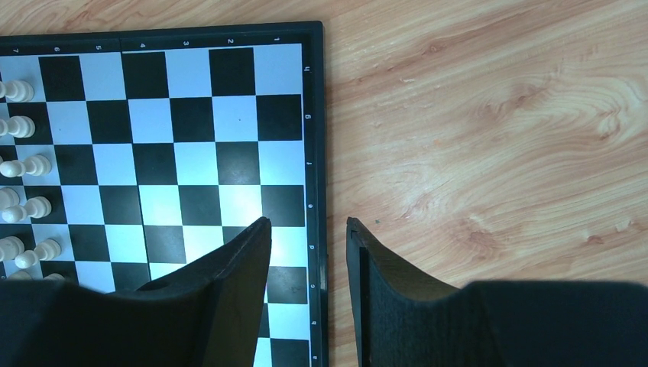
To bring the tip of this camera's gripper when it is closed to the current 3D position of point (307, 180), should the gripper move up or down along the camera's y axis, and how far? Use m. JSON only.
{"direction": "up", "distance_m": 0.021}

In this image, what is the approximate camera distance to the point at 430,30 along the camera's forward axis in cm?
22.4

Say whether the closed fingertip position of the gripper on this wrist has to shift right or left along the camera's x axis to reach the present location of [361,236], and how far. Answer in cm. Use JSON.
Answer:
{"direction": "right", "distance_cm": 2.0}

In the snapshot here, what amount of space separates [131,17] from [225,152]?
0.123m

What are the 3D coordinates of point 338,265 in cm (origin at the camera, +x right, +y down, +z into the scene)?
(1.4, 6.8, 26.4)

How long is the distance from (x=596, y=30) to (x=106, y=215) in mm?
374

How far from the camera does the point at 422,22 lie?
224 mm

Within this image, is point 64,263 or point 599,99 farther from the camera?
point 64,263

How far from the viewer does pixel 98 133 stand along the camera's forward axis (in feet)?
0.796

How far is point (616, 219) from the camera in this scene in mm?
238

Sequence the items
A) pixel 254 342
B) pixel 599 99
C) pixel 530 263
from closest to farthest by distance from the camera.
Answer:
pixel 254 342 < pixel 599 99 < pixel 530 263

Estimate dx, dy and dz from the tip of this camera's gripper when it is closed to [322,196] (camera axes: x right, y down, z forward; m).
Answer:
(0.007, -0.009, 0.088)

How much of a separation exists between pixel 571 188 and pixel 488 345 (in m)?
0.265

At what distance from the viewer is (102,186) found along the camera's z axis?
0.250m

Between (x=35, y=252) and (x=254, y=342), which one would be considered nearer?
(x=254, y=342)

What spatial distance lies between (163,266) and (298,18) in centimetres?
21.4

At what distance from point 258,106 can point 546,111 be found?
0.201 metres

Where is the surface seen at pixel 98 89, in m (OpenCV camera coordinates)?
(-0.161, -0.066, 0.236)

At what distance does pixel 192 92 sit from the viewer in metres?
0.230

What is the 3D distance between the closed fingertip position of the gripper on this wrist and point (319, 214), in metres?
0.091

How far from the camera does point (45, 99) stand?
0.791 ft

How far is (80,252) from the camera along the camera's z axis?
264 mm

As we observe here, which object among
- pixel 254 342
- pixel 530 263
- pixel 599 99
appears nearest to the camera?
pixel 254 342

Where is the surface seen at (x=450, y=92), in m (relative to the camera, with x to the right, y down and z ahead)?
(0.091, -0.063, 0.231)

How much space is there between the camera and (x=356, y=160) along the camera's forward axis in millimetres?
247

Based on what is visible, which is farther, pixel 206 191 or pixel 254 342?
pixel 206 191

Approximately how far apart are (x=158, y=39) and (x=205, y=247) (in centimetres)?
15.3
